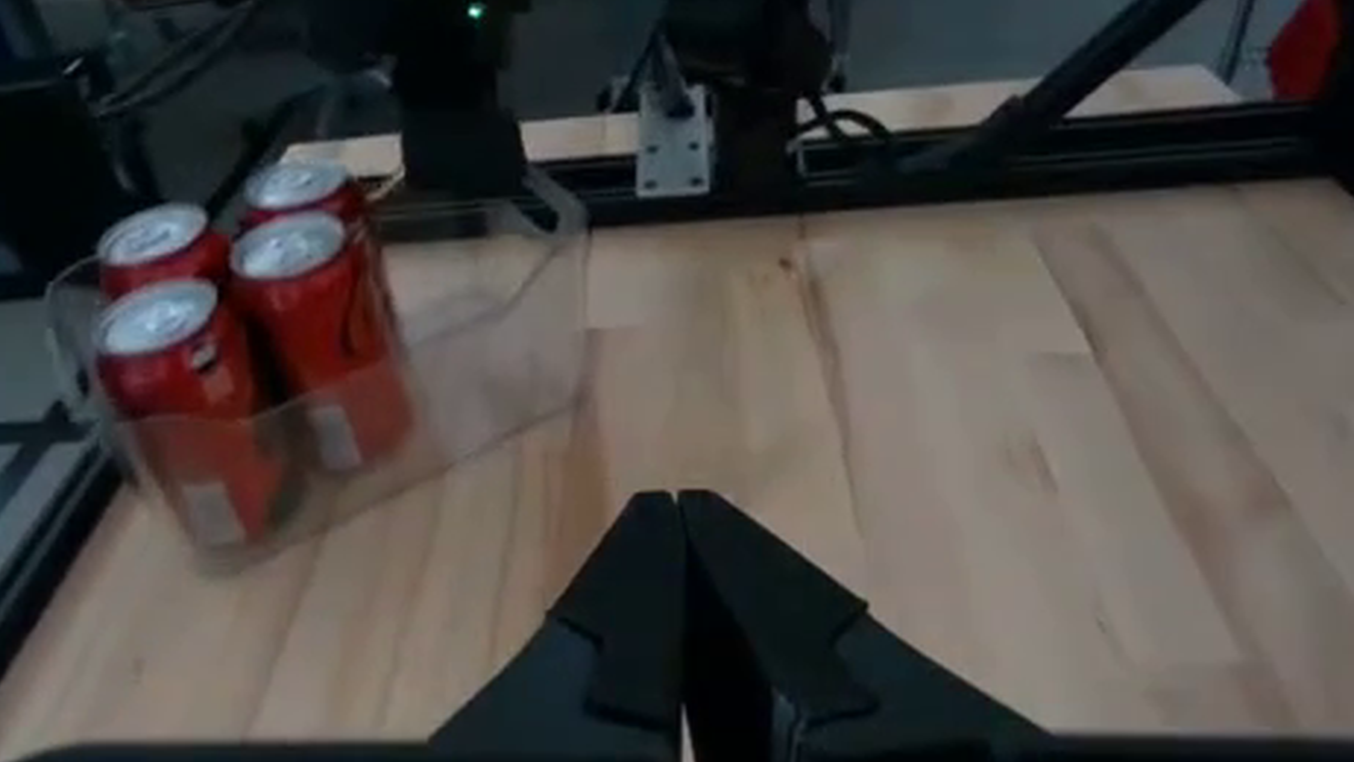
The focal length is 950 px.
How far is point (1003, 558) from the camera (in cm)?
40.9
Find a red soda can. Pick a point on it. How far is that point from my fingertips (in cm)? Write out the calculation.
Where the fingertips would meet: at (663, 538), depth ~ 11.0 cm
Red soda can: at (168, 335), depth ~ 40.4 cm
Forward = object depth - fingertip depth = 40.4 - 11.0 = 29.4 cm
Right of the fingertips ~ -18.4 cm
Down from the fingertips ~ -3.5 cm
Straight-line distance = sqrt(forward**2 + right**2 + down**2) = sqrt(29.4**2 + (-18.4)**2 + (-3.5)**2) = 34.9 cm
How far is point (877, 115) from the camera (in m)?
0.73
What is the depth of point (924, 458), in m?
0.46
